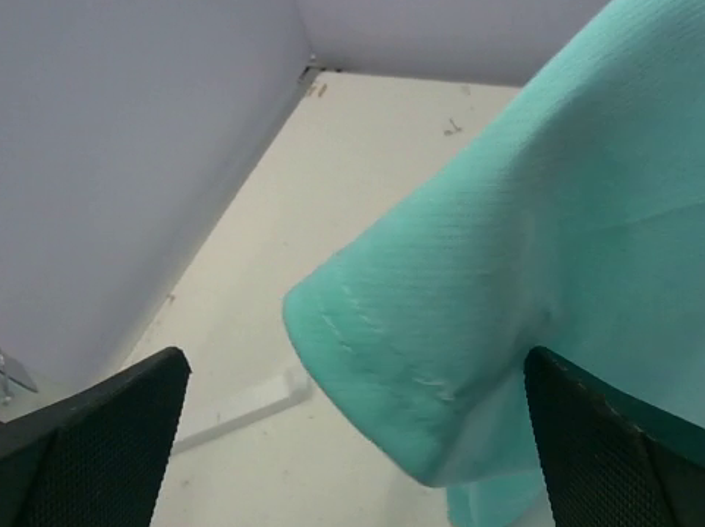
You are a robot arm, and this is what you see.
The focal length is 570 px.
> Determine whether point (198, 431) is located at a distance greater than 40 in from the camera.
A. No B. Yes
A
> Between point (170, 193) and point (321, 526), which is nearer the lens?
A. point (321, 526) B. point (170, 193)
A
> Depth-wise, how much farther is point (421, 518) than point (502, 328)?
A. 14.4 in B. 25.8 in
A
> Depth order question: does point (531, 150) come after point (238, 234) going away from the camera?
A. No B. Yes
A
